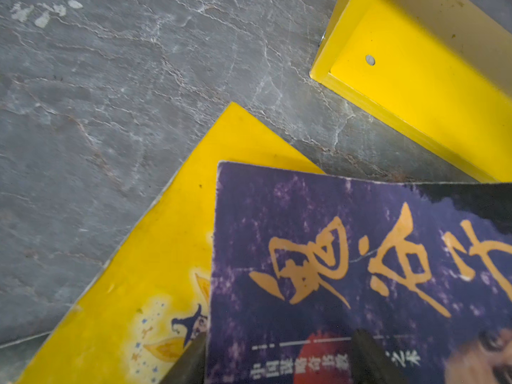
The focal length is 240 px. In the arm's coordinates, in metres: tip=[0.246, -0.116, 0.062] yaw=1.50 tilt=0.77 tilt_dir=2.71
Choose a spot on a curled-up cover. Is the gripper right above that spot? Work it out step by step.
Curled-up cover: pixel (471, 272)
Where the gripper would land: (276, 348)
Error right in the picture ≈ 0.095 m
Error up in the picture ≈ 0.027 m
Picture right, in the arm's axes = (cos(yaw), sin(yaw)) = (cos(1.50), sin(1.50)) = (0.071, 0.997)
Picture up, in the arm's axes = (-sin(yaw), cos(yaw)) = (-0.997, 0.071)
Move = error right * picture right + error up * picture up = 0.095 * (0.071, 0.997) + 0.027 * (-0.997, 0.071) = (-0.020, 0.097) m
Target = tip + move = (0.246, -0.116) + (-0.020, 0.097) = (0.226, -0.019) m
Length of the move = sqrt((-0.020)^2 + 0.097^2) = 0.099 m
Lined up (within 0.02 m)? 0.099 >= 0.02, so no
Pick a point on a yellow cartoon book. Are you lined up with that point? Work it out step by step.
Yellow cartoon book: pixel (125, 332)
Where the gripper would land: (276, 348)
Error right in the picture ≈ -0.056 m
Error up in the picture ≈ 0.007 m
Picture right, in the arm's axes = (cos(yaw), sin(yaw)) = (cos(1.50), sin(1.50)) = (0.071, 0.997)
Picture up, in the arm's axes = (-sin(yaw), cos(yaw)) = (-0.997, 0.071)
Move = error right * picture right + error up * picture up = -0.056 * (0.071, 0.997) + 0.007 * (-0.997, 0.071) = (-0.011, -0.055) m
Target = tip + move = (0.246, -0.116) + (-0.011, -0.055) = (0.235, -0.171) m
Length of the move = sqrt((-0.011)^2 + (-0.055)^2) = 0.056 m
Lined up (within 0.02 m)? 0.056 >= 0.02, so no
